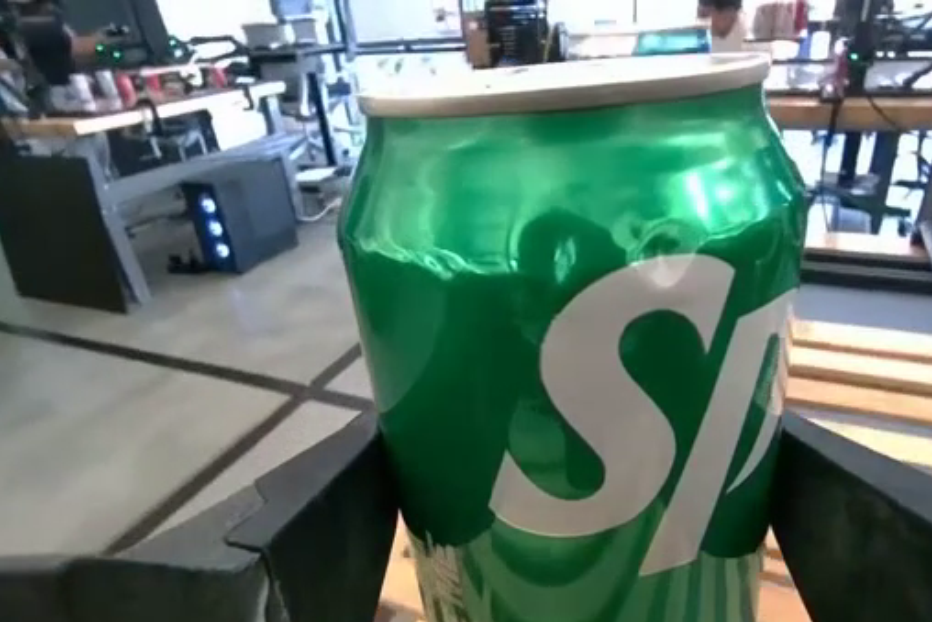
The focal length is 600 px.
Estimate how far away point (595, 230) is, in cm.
6.5
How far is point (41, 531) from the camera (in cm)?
152.1
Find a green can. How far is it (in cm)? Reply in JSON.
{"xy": [576, 217], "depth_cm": 6.5}
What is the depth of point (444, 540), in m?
0.09
